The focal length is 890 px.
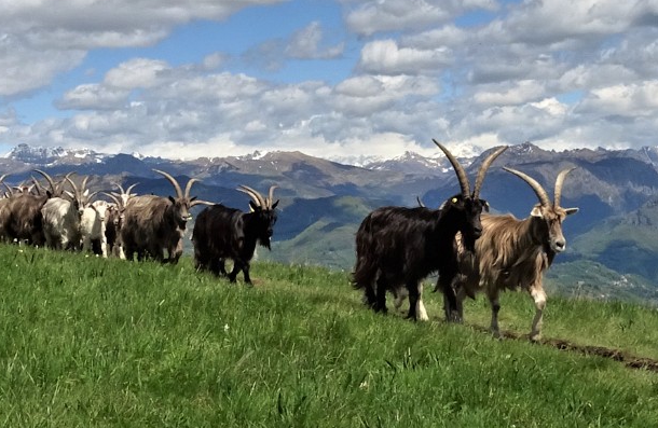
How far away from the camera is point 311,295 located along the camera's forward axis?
18.0 m

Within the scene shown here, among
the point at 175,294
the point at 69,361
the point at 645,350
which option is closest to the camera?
the point at 69,361

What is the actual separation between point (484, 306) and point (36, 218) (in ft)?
55.7

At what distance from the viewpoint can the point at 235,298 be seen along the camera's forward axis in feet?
42.2

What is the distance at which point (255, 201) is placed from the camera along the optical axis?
24138mm

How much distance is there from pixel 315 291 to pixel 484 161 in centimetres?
583

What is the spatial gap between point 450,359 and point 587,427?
2.54 m

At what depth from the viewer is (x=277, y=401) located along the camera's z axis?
25.3 ft

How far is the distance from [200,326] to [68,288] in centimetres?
229

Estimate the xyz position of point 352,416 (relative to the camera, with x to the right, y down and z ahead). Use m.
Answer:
(0.21, 1.78, 7.69)

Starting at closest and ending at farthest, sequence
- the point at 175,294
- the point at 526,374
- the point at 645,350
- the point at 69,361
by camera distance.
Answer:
the point at 69,361 → the point at 526,374 → the point at 175,294 → the point at 645,350

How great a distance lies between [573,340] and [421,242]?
400 centimetres

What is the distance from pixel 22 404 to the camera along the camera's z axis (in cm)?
685

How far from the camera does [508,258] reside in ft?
63.5

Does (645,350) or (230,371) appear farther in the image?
(645,350)

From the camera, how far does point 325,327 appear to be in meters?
11.6

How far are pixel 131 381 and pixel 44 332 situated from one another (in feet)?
4.95

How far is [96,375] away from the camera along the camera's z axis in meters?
8.26

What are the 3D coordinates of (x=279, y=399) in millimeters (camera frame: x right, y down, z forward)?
(-415, 1616, 7697)

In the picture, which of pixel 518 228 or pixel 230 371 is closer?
pixel 230 371

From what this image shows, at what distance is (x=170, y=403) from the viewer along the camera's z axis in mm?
7575

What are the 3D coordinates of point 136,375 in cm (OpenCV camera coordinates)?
(-175, 150, 832)

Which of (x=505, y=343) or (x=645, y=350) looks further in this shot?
(x=645, y=350)
